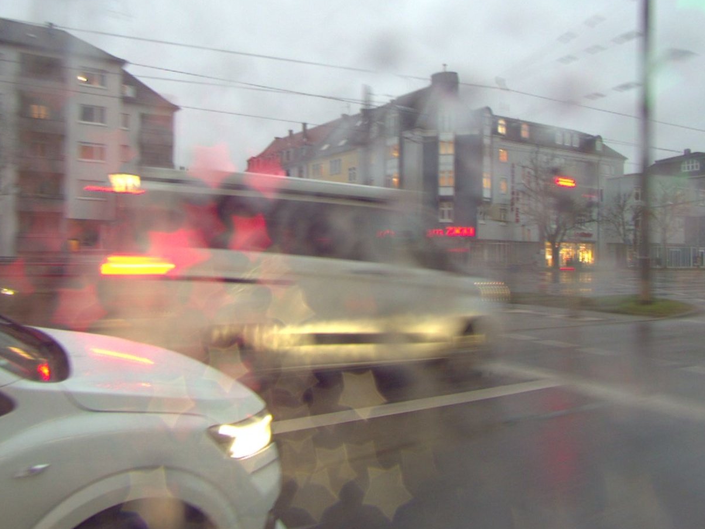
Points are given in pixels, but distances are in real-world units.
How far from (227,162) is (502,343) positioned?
12.5 feet

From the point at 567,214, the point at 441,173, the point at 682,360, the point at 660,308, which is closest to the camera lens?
the point at 682,360

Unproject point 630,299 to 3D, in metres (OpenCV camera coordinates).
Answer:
(6.97, 0.84, 15.69)

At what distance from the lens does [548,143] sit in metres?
71.0

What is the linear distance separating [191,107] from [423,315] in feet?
10.5

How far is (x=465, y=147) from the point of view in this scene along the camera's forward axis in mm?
60186

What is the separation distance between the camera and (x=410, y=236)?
6.20 metres

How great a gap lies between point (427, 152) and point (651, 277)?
4628 centimetres

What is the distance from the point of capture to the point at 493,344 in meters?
6.87

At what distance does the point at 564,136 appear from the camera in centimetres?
7419

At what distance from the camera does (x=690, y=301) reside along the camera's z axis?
16.6 m

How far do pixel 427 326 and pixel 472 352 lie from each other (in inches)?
28.5

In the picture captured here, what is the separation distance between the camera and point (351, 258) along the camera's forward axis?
5.71 metres

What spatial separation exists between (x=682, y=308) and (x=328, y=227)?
1283cm

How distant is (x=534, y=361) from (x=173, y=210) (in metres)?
5.13

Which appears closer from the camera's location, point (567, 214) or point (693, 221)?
point (567, 214)

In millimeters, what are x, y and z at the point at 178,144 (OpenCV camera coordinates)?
(-1459, -962, 4673)

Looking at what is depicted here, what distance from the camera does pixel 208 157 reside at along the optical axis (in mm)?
4917

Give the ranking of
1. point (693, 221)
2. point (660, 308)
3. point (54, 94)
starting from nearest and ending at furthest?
point (54, 94) < point (660, 308) < point (693, 221)

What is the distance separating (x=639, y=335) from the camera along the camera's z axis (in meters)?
15.7

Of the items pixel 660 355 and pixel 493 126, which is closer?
pixel 660 355

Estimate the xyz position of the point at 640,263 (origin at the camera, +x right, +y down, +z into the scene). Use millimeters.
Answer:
(7279, -54, 15765)

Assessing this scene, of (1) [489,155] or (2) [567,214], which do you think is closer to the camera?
(2) [567,214]
